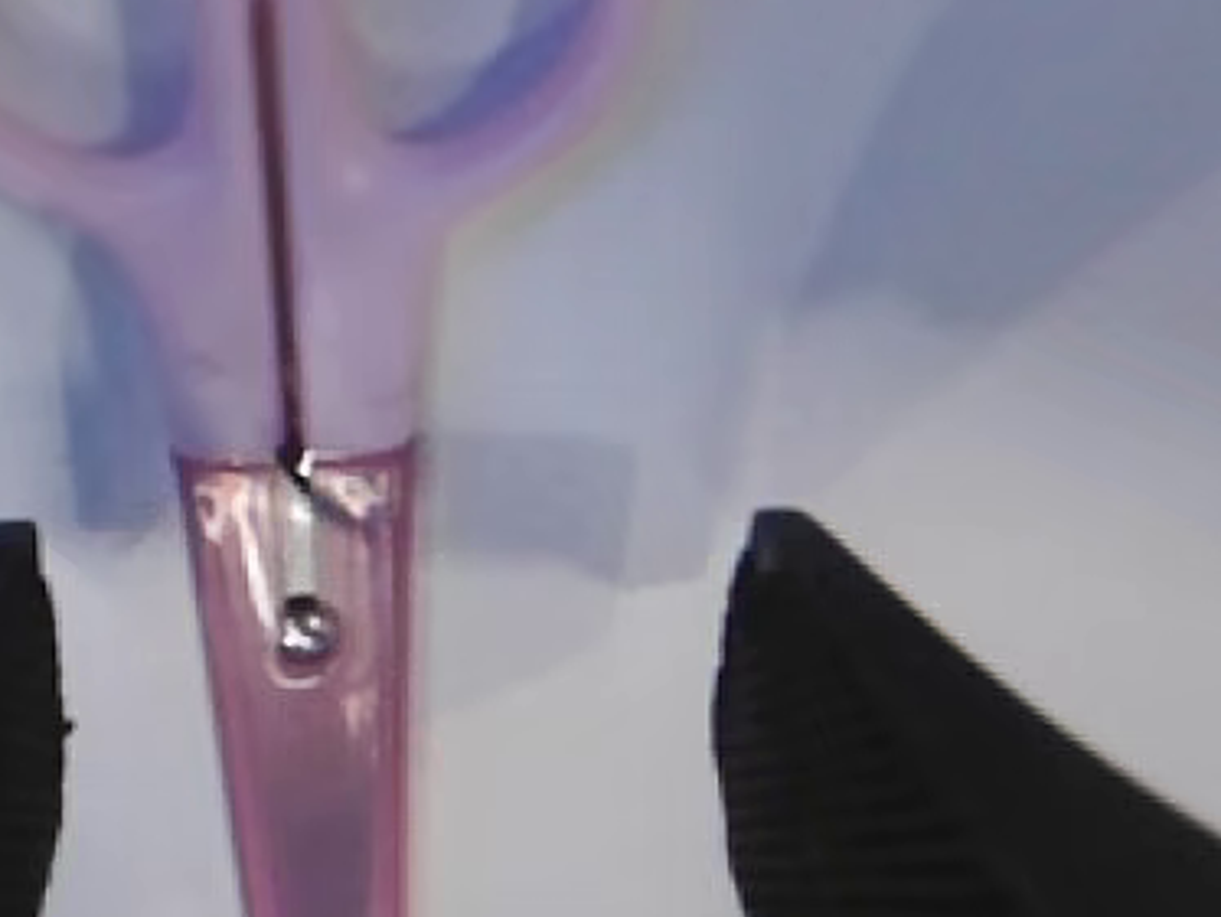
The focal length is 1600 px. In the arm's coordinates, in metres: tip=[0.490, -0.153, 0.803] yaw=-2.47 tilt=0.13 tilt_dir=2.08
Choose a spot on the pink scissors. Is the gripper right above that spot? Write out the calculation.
Pink scissors: pixel (288, 487)
Going straight down, the gripper lands at: (382, 510)
Offset right in the picture ≈ -0.007 m
Offset up in the picture ≈ 0.002 m
Picture right, in the arm's axes = (cos(yaw), sin(yaw)) = (cos(-2.47), sin(-2.47)) = (-0.783, -0.622)
Picture up, in the arm's axes = (-sin(yaw), cos(yaw)) = (0.622, -0.783)
Move = offset right × picture right + offset up × picture up = -0.007 × (-0.783, -0.622) + 0.002 × (0.622, -0.783) = (0.007, 0.003) m
Goal = tip + move = (0.490, -0.153) + (0.007, 0.003) = (0.497, -0.150) m
Distance to move = √(0.007² + 0.003²) = 0.008 m
Lined up (within 0.02 m)? 0.008 < 0.02, so yes
